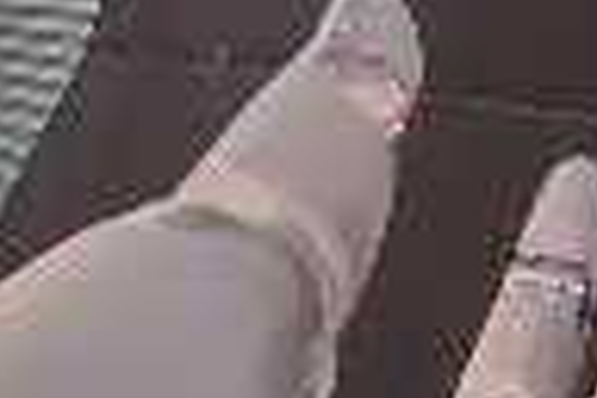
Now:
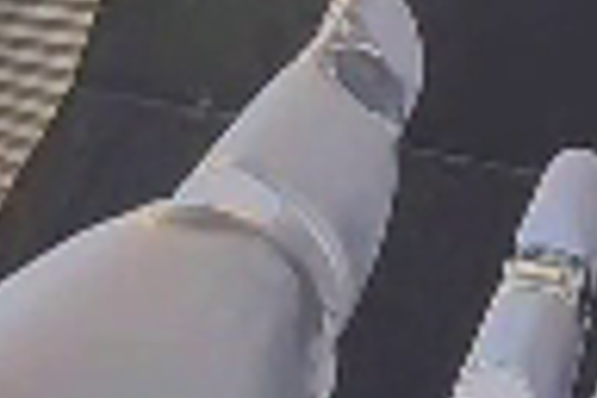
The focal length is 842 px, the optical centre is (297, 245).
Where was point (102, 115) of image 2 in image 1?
[117, 79]
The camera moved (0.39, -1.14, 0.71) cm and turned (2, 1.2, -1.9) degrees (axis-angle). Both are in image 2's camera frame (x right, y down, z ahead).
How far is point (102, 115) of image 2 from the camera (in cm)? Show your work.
Match in image 1: (117, 79)
Lens distortion: too large to triangulate
Depth by eye ≈ 125.6 cm
